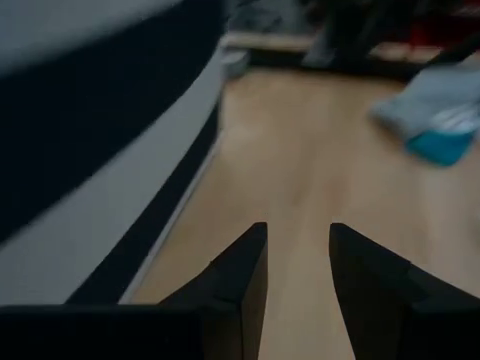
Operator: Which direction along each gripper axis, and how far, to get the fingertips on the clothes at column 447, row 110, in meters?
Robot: 0.218 m to the right; 0.003 m up; 0.329 m forward
